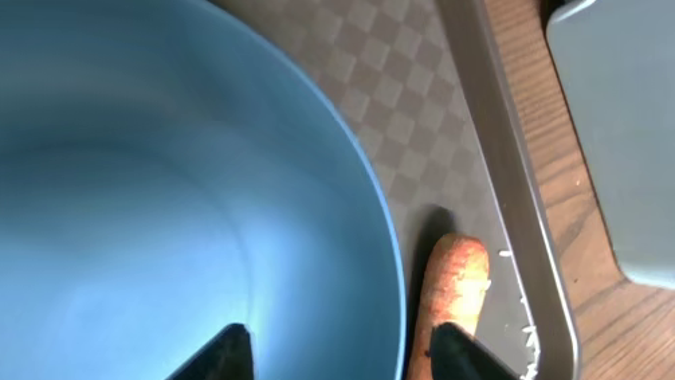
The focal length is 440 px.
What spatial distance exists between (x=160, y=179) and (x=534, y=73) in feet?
0.628

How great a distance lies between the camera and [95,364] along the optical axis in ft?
0.526

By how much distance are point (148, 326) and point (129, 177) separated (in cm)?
5.7

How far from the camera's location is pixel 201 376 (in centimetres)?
7.1

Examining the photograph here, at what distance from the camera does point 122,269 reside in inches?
6.39

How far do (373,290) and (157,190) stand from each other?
0.293 ft

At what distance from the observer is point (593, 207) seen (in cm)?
24.9

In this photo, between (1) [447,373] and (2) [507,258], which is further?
(2) [507,258]

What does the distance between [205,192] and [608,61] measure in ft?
0.641

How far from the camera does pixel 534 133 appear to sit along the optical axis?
9.09 inches

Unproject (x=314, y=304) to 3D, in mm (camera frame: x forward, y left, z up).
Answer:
(171, 9, -45)

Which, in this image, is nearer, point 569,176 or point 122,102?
point 122,102

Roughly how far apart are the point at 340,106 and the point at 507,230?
4.29 inches

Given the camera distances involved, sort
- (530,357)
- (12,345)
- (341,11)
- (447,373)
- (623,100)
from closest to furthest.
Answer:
1. (447,373)
2. (12,345)
3. (341,11)
4. (623,100)
5. (530,357)

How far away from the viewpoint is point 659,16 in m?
0.181

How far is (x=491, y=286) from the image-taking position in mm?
223

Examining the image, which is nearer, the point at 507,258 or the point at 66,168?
the point at 66,168

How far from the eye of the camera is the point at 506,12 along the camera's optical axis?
22.1 cm

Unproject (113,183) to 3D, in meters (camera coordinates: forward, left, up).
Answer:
(0.160, 0.083, 0.002)

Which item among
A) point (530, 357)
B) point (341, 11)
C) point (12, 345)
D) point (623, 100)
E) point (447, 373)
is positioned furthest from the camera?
point (530, 357)

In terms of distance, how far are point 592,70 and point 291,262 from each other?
0.176 meters

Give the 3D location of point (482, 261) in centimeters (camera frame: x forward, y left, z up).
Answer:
(18.9, -6.3, -3.1)

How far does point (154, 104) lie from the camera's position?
156 millimetres
